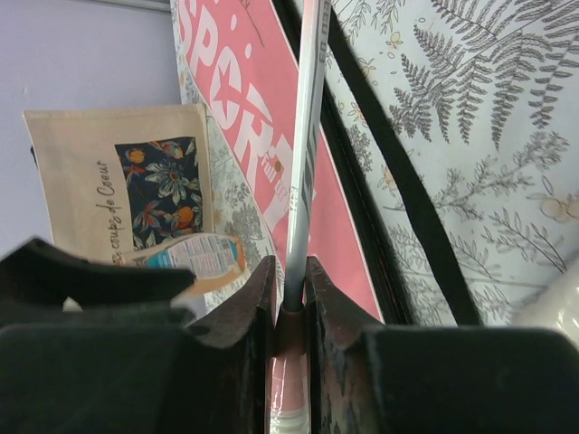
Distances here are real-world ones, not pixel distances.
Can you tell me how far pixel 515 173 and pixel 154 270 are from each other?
9.53 inches

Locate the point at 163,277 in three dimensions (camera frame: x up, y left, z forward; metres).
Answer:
(-0.042, 0.098, 0.266)

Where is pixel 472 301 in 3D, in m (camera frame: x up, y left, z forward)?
(-0.048, -0.106, 0.208)

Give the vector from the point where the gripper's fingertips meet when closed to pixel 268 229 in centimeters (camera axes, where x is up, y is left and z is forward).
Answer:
(1.0, 2.7, 26.2)

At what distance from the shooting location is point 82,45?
69.2cm

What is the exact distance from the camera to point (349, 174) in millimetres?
283

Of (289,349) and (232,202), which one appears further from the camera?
(232,202)

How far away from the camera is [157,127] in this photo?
0.571 meters

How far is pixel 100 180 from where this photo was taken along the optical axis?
0.502m

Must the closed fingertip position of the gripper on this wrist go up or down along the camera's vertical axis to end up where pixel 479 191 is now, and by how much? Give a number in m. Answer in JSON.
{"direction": "up", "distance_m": 0.036}

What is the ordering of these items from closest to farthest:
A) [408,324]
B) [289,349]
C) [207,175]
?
[289,349]
[408,324]
[207,175]

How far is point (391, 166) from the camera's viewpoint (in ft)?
0.820

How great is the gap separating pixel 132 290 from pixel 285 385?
0.611 ft

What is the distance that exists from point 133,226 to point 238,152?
0.209 meters

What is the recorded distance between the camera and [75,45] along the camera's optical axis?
68.6 cm

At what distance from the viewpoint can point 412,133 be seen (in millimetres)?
232

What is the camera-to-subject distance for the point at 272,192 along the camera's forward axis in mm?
393

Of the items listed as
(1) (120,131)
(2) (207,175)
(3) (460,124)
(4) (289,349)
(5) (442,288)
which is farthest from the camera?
(2) (207,175)

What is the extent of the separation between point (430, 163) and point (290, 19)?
0.667ft

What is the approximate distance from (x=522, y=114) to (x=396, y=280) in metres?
0.130

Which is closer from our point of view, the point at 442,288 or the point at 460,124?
the point at 460,124

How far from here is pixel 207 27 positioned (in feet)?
1.609

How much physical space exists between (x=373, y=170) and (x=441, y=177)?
0.201 ft

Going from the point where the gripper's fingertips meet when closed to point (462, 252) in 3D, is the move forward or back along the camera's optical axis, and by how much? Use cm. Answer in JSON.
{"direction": "forward", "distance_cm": 6.1}

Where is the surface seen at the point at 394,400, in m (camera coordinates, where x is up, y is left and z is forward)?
(-0.016, -0.009, 0.030)

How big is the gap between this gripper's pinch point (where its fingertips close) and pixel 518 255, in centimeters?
12.3
